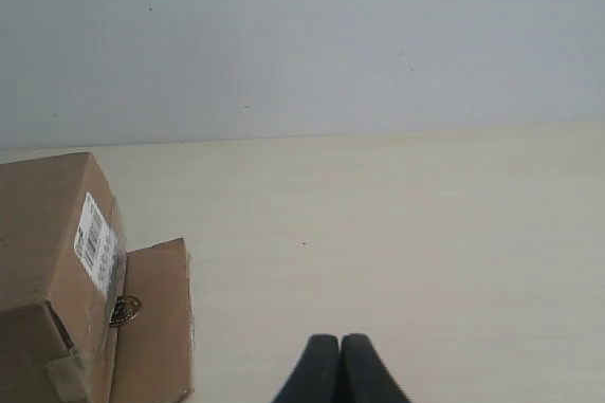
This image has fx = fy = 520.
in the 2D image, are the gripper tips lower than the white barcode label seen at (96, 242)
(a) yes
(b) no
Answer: (a) yes
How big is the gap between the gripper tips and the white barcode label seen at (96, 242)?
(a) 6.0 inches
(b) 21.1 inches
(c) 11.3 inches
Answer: (c) 11.3 inches
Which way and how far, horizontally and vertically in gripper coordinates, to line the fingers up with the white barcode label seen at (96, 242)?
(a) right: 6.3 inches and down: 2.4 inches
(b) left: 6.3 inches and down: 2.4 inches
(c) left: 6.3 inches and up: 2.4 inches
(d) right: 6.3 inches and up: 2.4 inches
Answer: (b) left: 6.3 inches and down: 2.4 inches
